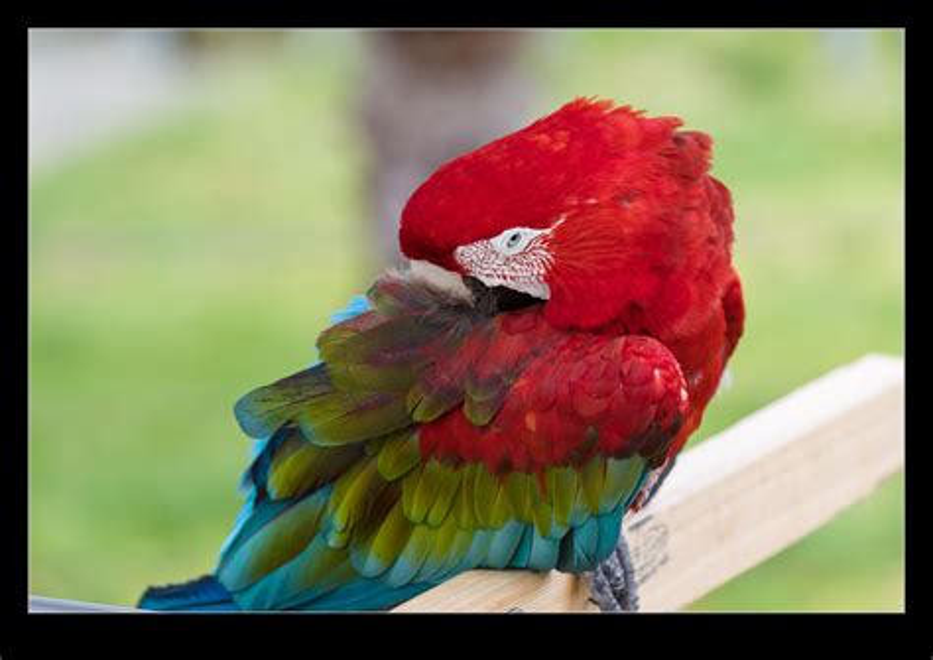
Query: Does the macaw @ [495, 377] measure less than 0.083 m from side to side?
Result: no
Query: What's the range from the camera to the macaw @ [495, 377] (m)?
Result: 1.21 m
